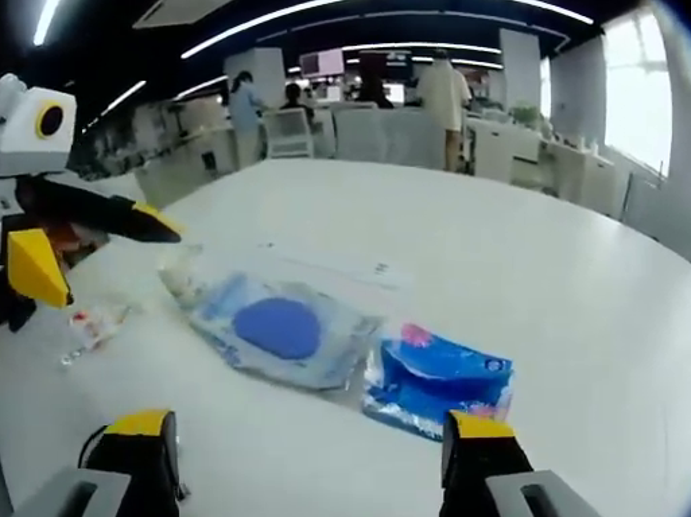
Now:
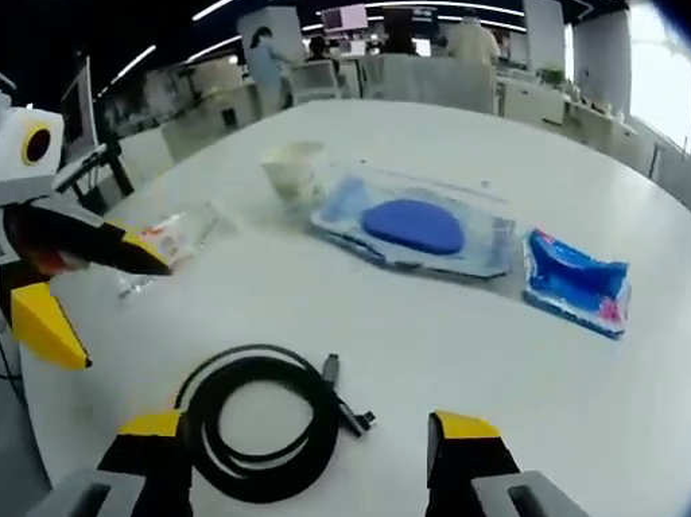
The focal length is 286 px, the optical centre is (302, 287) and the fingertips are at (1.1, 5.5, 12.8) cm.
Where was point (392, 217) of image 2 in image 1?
[258, 318]
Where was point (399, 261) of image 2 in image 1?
[247, 367]
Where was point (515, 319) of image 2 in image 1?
[348, 432]
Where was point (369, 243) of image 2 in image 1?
[230, 344]
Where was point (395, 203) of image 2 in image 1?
[267, 302]
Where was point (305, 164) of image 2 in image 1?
[184, 270]
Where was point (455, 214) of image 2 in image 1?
[320, 315]
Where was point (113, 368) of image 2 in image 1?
[50, 422]
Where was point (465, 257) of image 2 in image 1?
[307, 366]
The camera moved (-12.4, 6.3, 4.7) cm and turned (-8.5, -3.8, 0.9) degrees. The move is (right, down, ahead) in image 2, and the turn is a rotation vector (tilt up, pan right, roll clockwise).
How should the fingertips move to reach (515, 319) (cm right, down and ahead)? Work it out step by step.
Match in image 1: (348, 432)
Lens distortion: too large to triangulate
Depth ~ 18.5 cm
Right of the camera ~ 17.4 cm
Down from the camera ~ 2.6 cm
Offset = (right, down, depth) - fingertips = (17.4, 2.6, 18.5) - (1.1, 5.5, 12.8) = (16.3, -2.9, 5.7) cm
Between the fingers? no
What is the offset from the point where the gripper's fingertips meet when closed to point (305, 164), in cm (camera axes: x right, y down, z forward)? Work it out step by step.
Match in image 1: (184, 270)
Lens distortion: too large to triangulate
Depth ~ 27.9 cm
Right of the camera ~ 0.3 cm
Down from the camera ~ -12.8 cm
Offset = (right, down, depth) - fingertips = (0.3, -12.8, 27.9) - (1.1, 5.5, 12.8) = (-0.8, -18.3, 15.1) cm
Between the fingers? no
